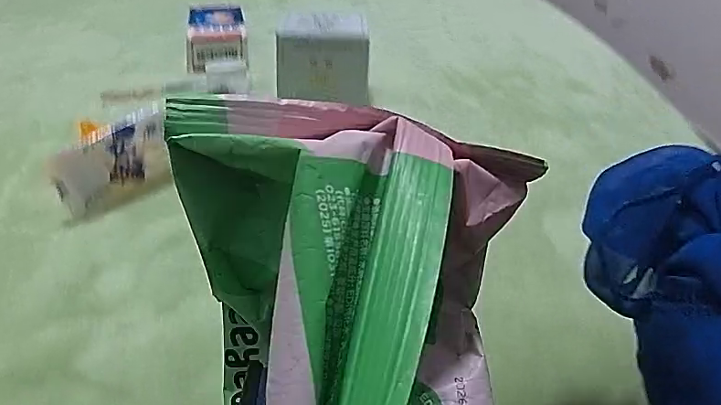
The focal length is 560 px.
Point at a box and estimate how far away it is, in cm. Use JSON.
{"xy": [322, 49], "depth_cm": 33.0}
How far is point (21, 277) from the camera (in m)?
0.227
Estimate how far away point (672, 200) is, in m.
0.143
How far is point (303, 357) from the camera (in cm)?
9.4
